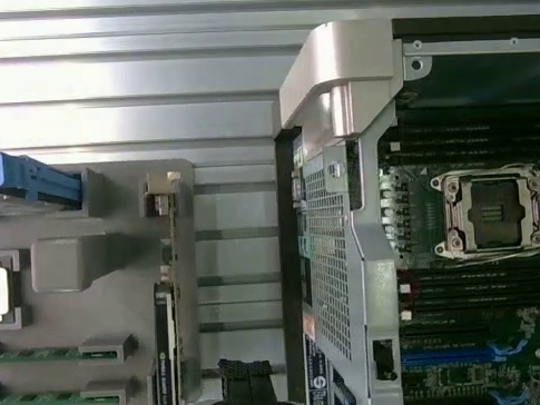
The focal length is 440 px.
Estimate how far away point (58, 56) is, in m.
0.38
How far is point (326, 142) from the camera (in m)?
0.27
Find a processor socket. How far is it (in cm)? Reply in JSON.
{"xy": [493, 206], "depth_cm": 36.5}
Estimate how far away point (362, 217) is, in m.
0.23
